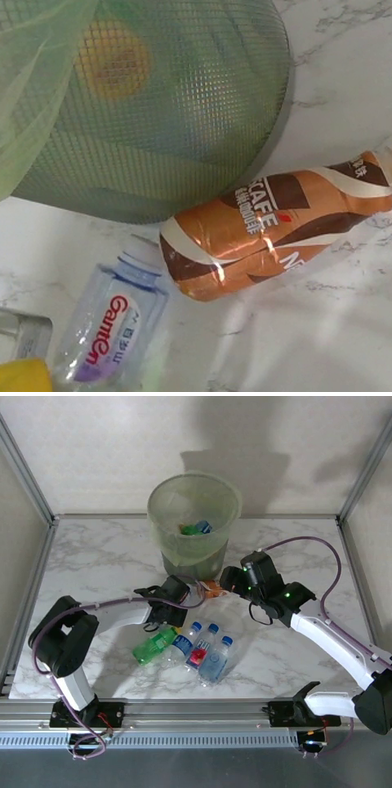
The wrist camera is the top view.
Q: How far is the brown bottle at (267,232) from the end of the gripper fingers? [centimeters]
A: Approximately 16.5 cm.
